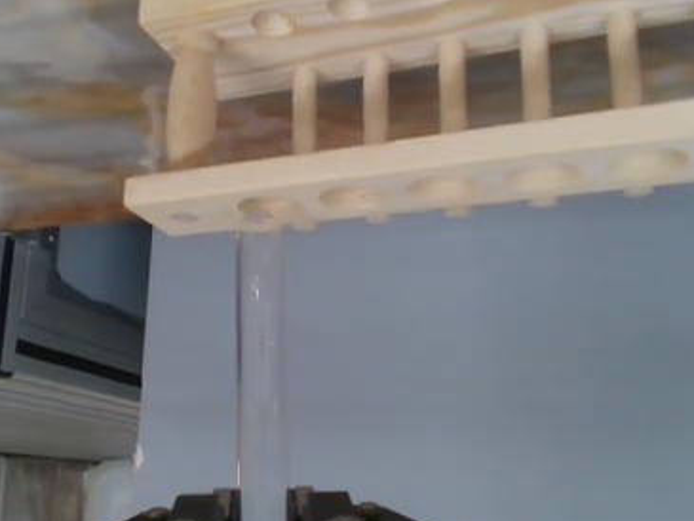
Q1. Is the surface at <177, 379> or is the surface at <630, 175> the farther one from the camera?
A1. the surface at <177, 379>

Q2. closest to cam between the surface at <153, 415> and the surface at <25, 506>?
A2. the surface at <153, 415>

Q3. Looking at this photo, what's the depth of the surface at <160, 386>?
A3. 68.1 cm

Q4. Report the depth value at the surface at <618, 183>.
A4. 26.6 cm

